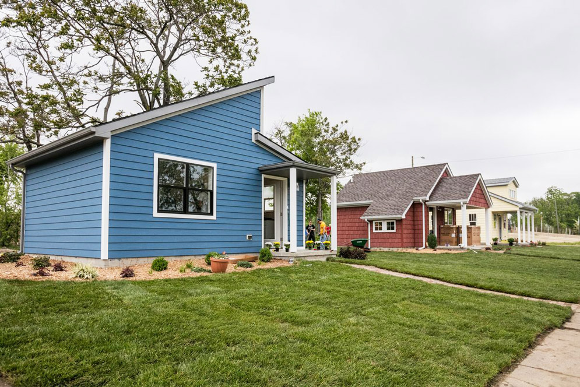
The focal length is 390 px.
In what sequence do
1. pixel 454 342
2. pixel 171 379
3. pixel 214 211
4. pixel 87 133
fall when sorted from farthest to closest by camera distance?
pixel 214 211 > pixel 87 133 > pixel 454 342 > pixel 171 379

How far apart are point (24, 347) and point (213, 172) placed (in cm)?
775

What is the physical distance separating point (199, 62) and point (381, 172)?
46.1ft

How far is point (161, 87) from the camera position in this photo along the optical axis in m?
19.5

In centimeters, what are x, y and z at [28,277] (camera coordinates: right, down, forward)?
(-475, 153, 705)

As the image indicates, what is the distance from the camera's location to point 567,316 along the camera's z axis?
635cm

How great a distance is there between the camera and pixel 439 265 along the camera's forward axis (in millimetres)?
12078

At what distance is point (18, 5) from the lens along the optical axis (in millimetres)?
16125

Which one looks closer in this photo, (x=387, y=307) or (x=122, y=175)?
(x=387, y=307)

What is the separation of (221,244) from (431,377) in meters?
8.23

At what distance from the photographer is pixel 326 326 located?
4766mm

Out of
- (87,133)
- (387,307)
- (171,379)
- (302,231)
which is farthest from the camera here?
(302,231)

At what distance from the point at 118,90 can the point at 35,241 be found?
9867mm

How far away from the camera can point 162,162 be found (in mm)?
9977

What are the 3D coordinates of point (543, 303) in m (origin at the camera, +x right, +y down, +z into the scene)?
(4.63, 2.02, 7.07)

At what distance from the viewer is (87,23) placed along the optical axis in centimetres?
1748

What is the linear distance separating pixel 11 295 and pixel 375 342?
16.0 feet

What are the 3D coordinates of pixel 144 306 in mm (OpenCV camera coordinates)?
(-1898, 1482, 5066)

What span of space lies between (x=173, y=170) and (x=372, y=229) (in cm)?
1501

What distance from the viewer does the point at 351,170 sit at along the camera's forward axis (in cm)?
2959

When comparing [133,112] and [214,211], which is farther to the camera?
[133,112]

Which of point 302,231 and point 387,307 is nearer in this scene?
point 387,307

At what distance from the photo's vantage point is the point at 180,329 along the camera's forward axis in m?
4.24
